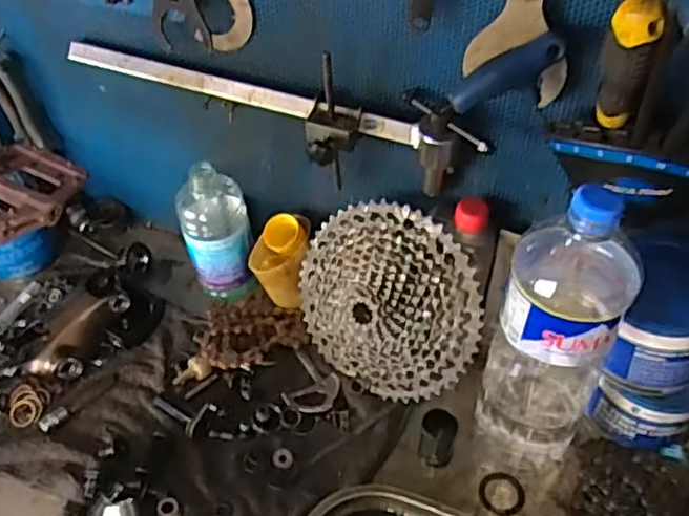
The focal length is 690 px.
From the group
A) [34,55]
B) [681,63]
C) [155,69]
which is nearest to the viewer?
[681,63]

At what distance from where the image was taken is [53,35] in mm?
689

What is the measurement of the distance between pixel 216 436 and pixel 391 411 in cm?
17.5

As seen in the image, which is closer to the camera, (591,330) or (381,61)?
(591,330)

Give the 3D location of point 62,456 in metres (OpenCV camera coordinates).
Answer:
(-0.276, 0.195, 0.659)

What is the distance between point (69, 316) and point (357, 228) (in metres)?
0.325

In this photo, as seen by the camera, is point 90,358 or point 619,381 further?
point 90,358

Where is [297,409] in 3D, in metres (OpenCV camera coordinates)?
(-0.047, 0.152, 0.687)

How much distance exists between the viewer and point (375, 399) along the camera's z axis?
2.302 feet

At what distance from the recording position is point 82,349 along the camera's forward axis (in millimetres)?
731

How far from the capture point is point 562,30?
1.634 feet

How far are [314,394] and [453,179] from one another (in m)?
0.256

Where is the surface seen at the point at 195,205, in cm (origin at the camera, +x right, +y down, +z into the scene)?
(-15.8, -5.6, 72.1)

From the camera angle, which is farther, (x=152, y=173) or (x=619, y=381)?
(x=152, y=173)

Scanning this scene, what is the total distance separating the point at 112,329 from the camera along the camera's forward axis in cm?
74.7

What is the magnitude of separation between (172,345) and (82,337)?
3.79 inches

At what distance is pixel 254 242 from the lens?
29.86 inches

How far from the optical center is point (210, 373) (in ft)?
2.370

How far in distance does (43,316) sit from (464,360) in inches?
18.49

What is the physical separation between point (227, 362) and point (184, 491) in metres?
0.134

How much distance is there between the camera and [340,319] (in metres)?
0.683

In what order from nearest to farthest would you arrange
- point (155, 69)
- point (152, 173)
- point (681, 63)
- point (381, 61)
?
1. point (681, 63)
2. point (381, 61)
3. point (155, 69)
4. point (152, 173)

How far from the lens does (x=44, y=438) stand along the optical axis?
67.6 centimetres
